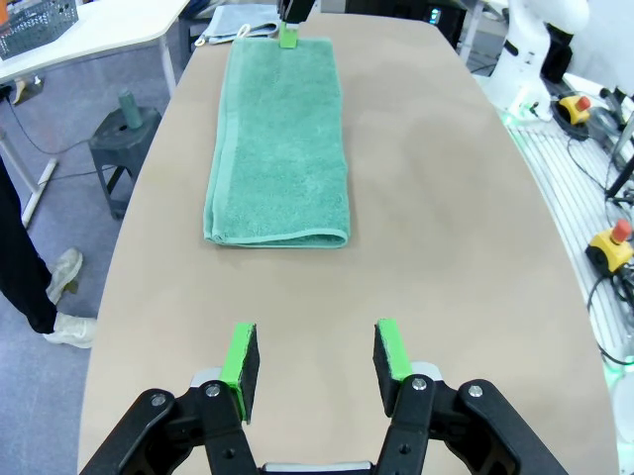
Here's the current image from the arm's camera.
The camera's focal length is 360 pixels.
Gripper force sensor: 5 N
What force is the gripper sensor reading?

The gripper force sensor reads 5 N.

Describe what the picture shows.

A robot gripper with green-tipped fingers is open over a tan table with a folded green towel on it, while other robot equipment and a person's legs are visible around the table.

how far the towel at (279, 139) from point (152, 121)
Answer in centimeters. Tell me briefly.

Measured point to point, the towel at (279, 139) and point (152, 121) are 103.1 cm apart.

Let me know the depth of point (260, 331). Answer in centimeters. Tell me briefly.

The camera is separated from point (260, 331) by 35.0 cm.

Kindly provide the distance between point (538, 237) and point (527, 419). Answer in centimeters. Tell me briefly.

distance from point (538, 237) to point (527, 419) is roughly 25.0 cm

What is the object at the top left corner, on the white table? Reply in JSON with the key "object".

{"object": "grey basket"}

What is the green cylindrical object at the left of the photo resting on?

a dark grey stool

